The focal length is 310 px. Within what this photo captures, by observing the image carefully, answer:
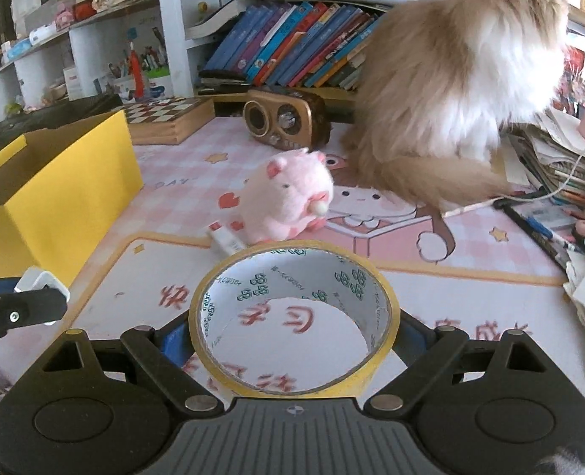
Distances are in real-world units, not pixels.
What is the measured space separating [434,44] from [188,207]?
0.362m

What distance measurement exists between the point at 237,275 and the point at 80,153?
0.265m

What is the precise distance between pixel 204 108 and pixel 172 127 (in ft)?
0.334

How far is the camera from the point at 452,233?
0.308 m

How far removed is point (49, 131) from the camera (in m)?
0.350

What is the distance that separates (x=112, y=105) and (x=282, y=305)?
27.58 inches

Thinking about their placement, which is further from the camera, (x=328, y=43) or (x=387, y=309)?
(x=328, y=43)

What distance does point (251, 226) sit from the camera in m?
0.278

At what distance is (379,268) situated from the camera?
0.906 feet

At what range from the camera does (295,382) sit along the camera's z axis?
0.199 metres

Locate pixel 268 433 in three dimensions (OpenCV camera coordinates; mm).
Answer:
(-4, 35, 48)

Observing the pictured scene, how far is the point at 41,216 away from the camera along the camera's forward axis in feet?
0.733

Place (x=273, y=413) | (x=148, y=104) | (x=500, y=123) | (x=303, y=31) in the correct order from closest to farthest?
(x=273, y=413)
(x=500, y=123)
(x=303, y=31)
(x=148, y=104)

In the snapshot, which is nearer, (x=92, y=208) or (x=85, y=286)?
(x=85, y=286)

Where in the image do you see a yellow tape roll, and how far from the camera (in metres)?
(295, 314), 0.243 metres

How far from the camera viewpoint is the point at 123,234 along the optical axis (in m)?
0.326

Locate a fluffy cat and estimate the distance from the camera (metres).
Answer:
(452, 77), 0.304 metres

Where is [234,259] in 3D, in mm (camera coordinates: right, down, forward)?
(-24, 9, 131)

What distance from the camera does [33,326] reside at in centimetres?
22.4
